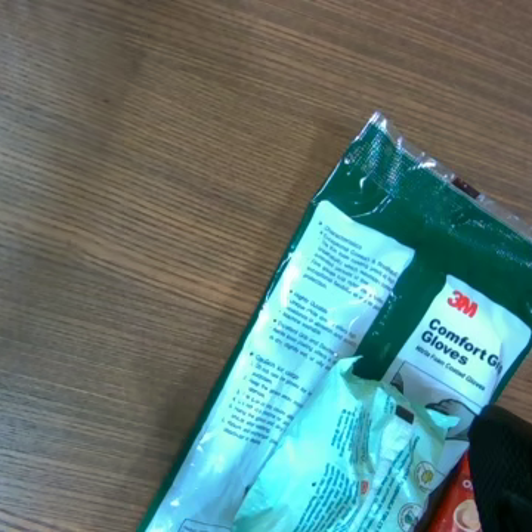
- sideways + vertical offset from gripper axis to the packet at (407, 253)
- 9.0 cm to the right, 2.2 cm down.
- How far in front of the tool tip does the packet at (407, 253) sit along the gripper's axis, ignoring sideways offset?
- About 13.7 cm.
